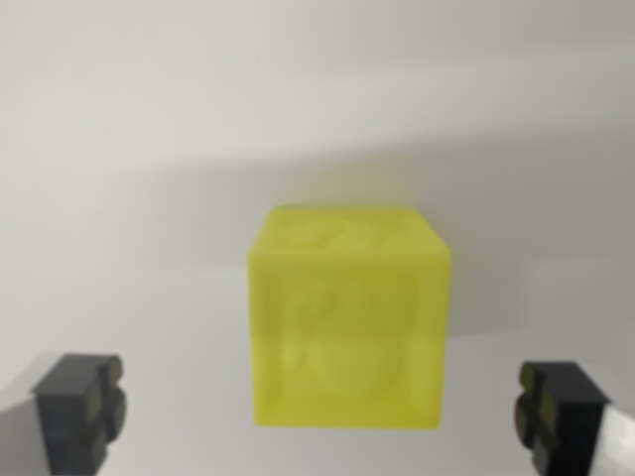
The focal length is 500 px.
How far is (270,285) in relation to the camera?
132mm

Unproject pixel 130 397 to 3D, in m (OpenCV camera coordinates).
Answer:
(-0.077, 0.062, 0.200)

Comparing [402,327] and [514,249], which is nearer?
[402,327]

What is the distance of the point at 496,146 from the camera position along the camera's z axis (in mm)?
170

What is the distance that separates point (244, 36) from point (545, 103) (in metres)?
0.100

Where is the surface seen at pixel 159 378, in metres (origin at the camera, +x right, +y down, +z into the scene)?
(-0.065, 0.054, 0.198)

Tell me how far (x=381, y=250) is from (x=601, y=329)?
0.107 meters

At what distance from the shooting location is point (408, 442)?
0.674 ft

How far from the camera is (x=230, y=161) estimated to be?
17.3 cm

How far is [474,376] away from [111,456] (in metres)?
0.151

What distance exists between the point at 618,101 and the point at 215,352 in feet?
0.548

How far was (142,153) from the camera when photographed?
0.173 meters

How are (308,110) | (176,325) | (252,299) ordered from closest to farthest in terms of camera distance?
1. (252,299)
2. (308,110)
3. (176,325)

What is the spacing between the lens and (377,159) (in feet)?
0.565

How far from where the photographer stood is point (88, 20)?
6.32 inches

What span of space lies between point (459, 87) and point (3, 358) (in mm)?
197

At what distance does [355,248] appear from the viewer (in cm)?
14.0

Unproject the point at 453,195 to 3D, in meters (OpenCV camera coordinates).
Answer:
(0.045, -0.015, 0.176)

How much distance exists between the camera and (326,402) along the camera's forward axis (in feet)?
0.471

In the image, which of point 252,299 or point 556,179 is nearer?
point 252,299

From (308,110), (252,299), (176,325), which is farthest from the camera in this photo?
(176,325)

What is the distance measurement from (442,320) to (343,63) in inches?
3.44
